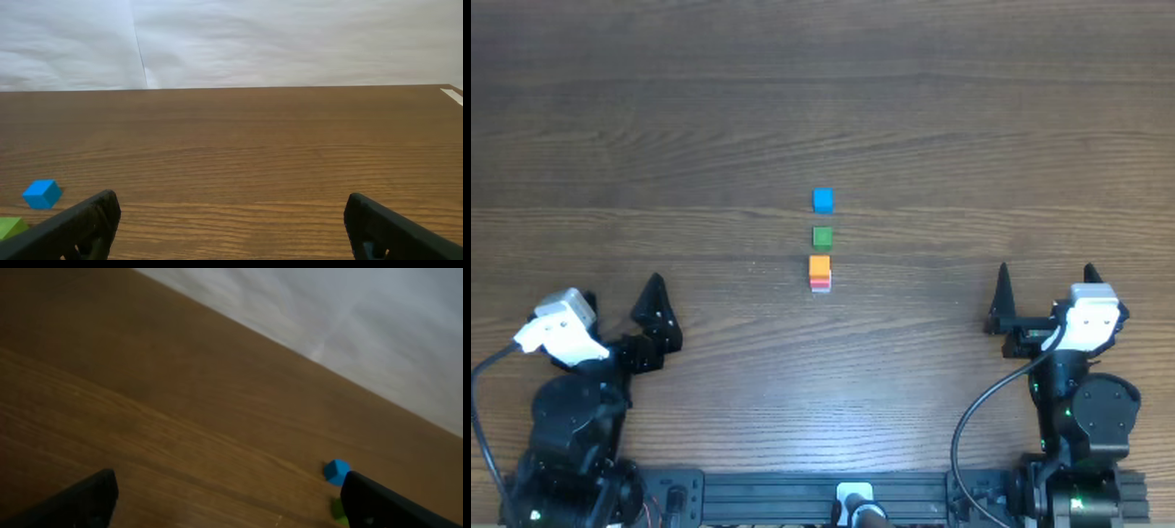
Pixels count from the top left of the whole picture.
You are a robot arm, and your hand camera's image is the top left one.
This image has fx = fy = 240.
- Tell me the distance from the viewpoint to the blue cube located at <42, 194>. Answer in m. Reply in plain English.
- I'd say 0.299 meters.
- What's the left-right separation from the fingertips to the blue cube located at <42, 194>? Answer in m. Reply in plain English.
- 0.243 meters to the left to line up with the blue cube located at <42, 194>.
